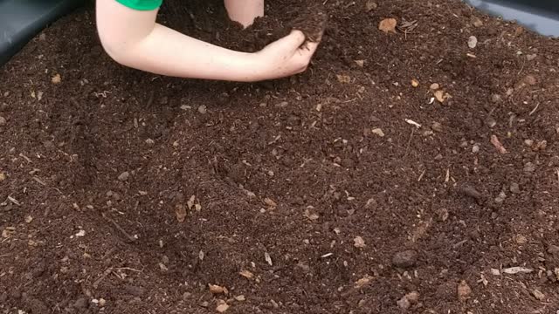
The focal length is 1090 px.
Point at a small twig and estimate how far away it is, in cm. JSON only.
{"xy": [120, 228], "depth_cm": 134.6}
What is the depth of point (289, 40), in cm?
138.2
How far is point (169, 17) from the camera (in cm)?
147.0
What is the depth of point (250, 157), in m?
1.378
